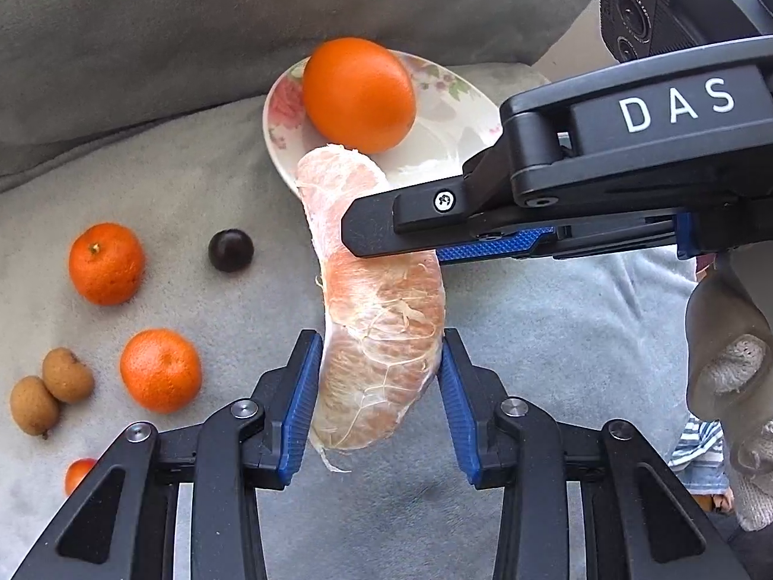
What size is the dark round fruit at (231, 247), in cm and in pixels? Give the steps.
Physical size ≈ 2.0 cm
Edge pixels: (231, 228), (231, 273)
Apparent size = 273 - 228 = 45 px
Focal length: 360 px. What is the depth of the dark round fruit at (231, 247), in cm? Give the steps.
Depth = focal length · physical size / apparent size = 360 · 2.0 / 45 = 16.0 cm
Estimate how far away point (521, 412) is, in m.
0.072
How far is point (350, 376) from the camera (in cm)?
10.0
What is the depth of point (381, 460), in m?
0.142
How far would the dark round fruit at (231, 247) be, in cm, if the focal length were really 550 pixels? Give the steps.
Depth = focal length · physical size / apparent size = 550 · 2.0 / 45 = 24.4 cm
